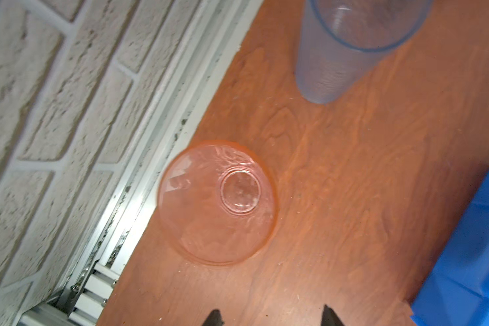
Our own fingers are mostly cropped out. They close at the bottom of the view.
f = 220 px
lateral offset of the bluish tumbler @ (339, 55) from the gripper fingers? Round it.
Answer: It comes to 2 inches right.
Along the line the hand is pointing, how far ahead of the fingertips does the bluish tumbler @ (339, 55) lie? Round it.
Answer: The bluish tumbler @ (339, 55) is 5 inches ahead.
